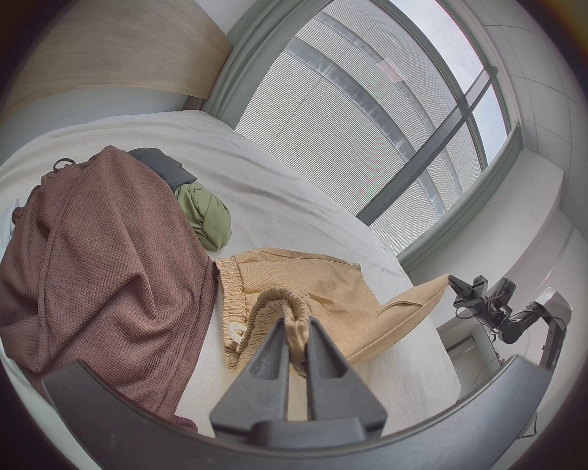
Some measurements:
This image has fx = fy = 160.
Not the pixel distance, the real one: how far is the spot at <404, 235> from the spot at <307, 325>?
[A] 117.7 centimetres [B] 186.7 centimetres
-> [B] 186.7 centimetres
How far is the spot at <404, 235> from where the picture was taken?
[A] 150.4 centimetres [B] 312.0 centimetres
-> [A] 150.4 centimetres
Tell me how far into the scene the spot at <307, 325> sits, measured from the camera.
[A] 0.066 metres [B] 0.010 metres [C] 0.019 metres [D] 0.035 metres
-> [A] 0.066 metres
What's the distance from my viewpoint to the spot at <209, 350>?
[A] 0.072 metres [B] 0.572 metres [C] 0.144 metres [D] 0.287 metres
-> [C] 0.144 metres
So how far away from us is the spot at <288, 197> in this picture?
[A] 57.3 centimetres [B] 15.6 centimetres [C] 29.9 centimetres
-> [A] 57.3 centimetres
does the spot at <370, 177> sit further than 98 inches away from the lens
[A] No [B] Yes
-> [A] No
